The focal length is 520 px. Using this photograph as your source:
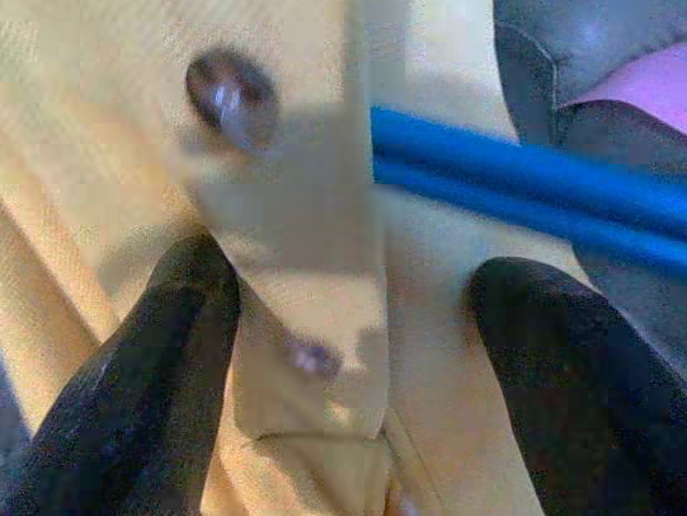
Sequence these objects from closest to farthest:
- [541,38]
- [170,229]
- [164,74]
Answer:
[164,74] → [170,229] → [541,38]

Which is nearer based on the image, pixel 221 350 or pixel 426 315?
pixel 221 350

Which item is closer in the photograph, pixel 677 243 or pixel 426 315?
pixel 677 243

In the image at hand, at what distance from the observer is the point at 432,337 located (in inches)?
4.05

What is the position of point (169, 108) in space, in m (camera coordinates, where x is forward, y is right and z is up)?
(0.069, -0.024, 0.020)

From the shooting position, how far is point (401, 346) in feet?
0.34

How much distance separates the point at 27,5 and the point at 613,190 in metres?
0.09

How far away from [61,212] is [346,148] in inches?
2.05

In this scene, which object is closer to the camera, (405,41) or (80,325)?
(405,41)

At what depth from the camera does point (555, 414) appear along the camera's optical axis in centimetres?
7.2

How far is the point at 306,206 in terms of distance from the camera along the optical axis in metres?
0.08

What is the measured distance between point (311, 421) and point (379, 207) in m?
0.05

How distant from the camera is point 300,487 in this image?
4.12 inches

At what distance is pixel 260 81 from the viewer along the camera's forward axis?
6.5 centimetres

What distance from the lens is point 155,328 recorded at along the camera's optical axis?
0.07 metres

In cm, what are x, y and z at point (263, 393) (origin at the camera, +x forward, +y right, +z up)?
(10.0, -1.6, -2.6)

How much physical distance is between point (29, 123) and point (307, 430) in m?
0.07

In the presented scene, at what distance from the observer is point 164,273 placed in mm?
78

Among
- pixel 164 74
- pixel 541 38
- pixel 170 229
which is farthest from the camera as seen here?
pixel 541 38

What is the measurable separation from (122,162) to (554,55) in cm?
75.3

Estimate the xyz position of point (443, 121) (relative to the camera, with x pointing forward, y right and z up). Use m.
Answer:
(0.092, 0.018, 0.024)

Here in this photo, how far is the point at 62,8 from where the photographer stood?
0.06 metres

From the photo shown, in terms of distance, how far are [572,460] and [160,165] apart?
0.07 m
